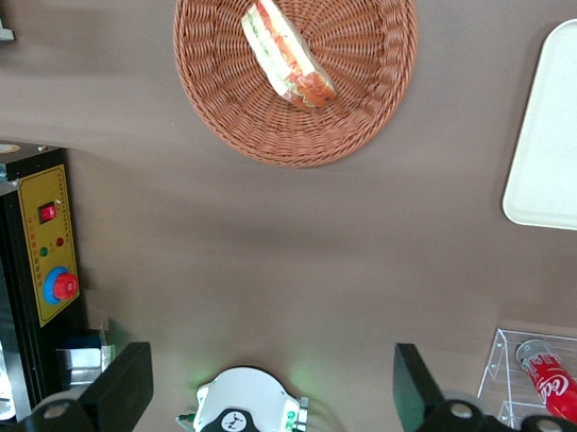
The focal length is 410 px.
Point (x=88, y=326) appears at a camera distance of 0.751 meters.
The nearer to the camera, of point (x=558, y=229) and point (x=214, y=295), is point (x=558, y=229).
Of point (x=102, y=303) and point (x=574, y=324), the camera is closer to point (x=574, y=324).
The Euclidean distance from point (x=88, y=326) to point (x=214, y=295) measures 0.252 meters.
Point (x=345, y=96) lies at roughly 0.540 meters from the camera.
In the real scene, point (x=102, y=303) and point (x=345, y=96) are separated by 0.539 meters, point to point.
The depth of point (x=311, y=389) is 0.728 meters.
